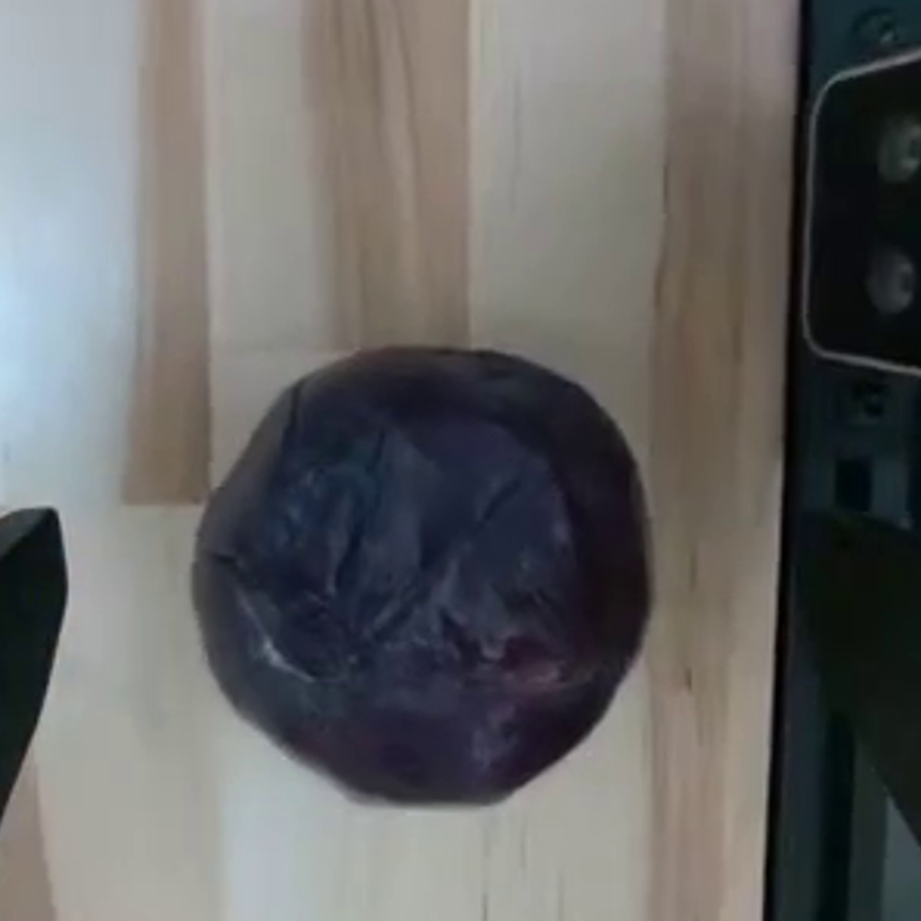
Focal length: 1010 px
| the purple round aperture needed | 6 cm |
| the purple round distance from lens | 12 cm |
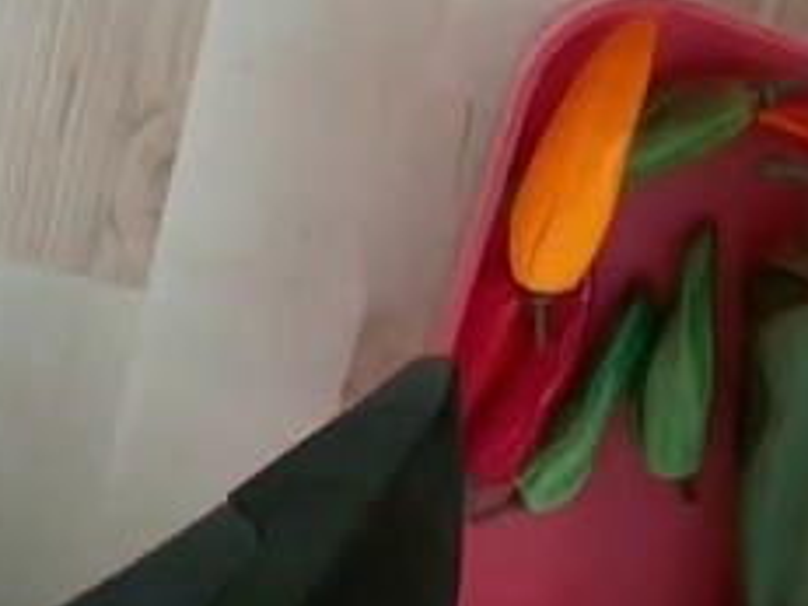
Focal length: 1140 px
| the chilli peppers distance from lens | 21 cm |
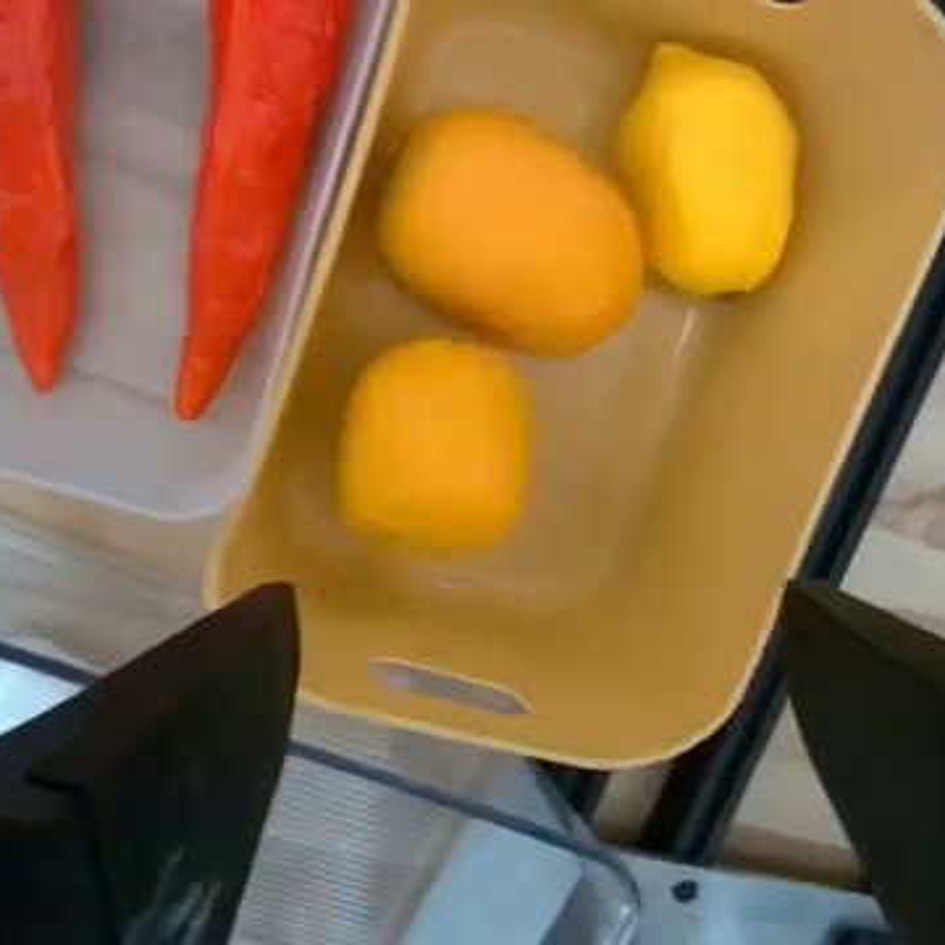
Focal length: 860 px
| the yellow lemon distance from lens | 23 cm |
